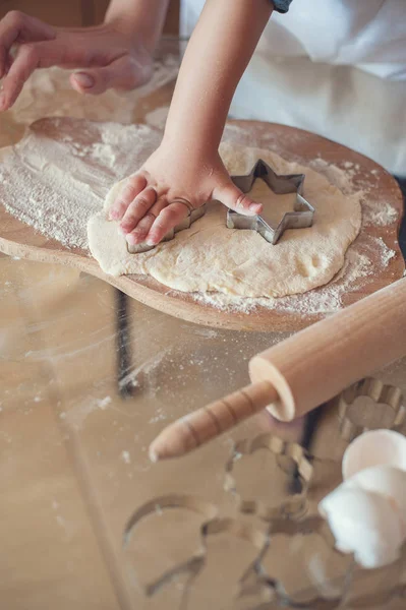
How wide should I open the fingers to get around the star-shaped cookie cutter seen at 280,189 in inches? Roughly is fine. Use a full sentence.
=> Side to side, the width of the star-shaped cookie cutter seen at 280,189 is about 3 inches.
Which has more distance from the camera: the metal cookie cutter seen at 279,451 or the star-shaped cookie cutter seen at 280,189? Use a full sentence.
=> When the star-shaped cookie cutter seen at 280,189 and the metal cookie cutter seen at 279,451 are compared by camera distance, the farther is the star-shaped cookie cutter.
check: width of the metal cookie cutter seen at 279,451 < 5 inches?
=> yes
